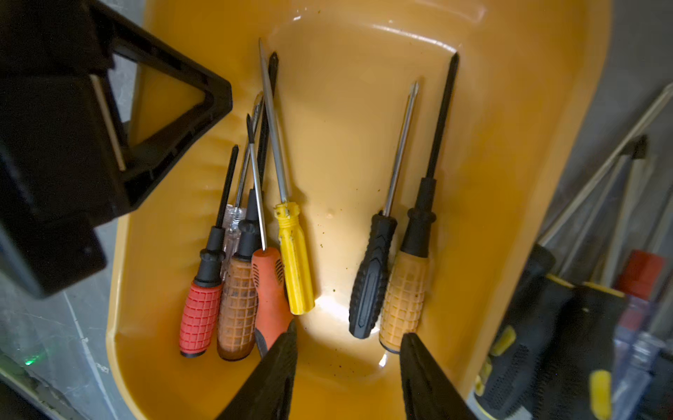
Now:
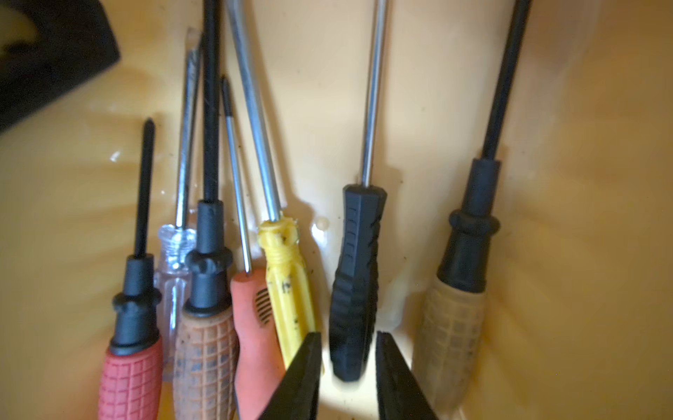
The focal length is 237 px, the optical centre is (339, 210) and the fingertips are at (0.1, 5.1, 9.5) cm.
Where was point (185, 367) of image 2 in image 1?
[228, 293]
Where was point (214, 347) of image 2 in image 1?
[247, 283]
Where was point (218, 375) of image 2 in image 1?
[247, 304]
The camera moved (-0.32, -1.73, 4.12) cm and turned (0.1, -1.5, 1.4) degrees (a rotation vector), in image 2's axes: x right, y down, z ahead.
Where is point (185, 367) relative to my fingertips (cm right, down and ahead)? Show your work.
Match in image 1: (228, 293)
Lens distortion: small
With the camera's turn undone = (228, 293) rotated by (-0.1, 1.5, -1.4) degrees = (237, 295)
Shift in y = 295 − 367 = -72 px
Pixels from centre = 295 − 210 = 85 px
Depth = (focal length × move down − pixels from centre × move ahead) / shift = (237 × (-1.73) − 85 × 4.12) / (-72) = (-410.01 − 350.2) / (-72) = -760.21 / (-72) = 10.6 cm
Right of the camera ≈ -7.0 cm
Down from the camera ≈ 6.6 cm
Offset = (right, down, depth) − fingertips = (-7.0, 6.6, 10.6) − (0.1, 5.1, 9.5) = (-7.1, 1.5, 1.1) cm
Between the fingers? no
